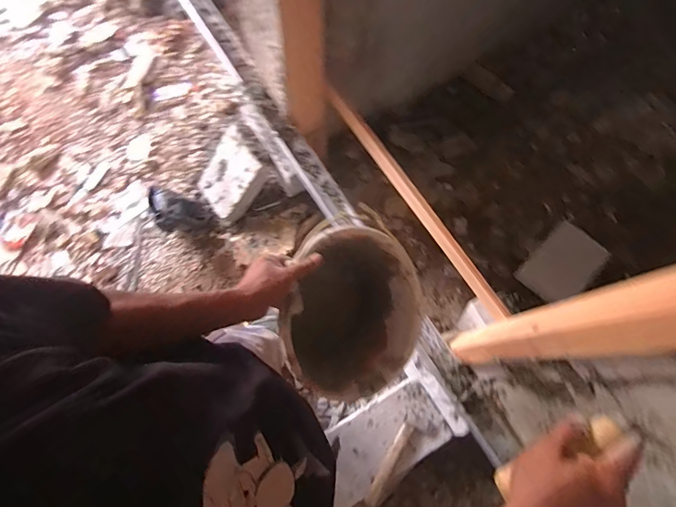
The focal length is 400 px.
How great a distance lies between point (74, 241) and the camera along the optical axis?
56.34 inches

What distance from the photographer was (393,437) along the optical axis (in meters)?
1.151

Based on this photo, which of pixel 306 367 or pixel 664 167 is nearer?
pixel 306 367

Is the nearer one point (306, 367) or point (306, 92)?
point (306, 367)

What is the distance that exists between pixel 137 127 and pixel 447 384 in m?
1.469

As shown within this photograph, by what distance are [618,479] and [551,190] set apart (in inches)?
52.75

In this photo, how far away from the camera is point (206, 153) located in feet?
5.127

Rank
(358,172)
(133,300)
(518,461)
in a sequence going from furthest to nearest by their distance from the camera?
(358,172) → (133,300) → (518,461)

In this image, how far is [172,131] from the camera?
158.6 cm

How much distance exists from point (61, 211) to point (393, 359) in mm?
1397

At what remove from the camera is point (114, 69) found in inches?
63.76

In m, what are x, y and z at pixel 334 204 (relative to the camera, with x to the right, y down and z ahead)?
(-0.011, -0.146, 1.193)

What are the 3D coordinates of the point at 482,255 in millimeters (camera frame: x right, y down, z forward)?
(511, 6, 1414)

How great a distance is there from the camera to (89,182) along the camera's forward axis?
4.984ft

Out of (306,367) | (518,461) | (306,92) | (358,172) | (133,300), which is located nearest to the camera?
(518,461)

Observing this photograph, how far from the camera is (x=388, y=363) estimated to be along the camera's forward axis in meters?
0.699

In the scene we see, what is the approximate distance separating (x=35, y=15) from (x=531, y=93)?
79.54 inches

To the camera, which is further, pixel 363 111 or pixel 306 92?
pixel 363 111

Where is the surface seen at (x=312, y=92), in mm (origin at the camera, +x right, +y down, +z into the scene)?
(-71, -460, 1143)

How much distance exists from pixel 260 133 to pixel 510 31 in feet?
3.508

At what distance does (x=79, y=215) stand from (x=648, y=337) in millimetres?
1672

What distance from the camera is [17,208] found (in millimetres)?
1442

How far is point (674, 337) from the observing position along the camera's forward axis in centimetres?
39.0
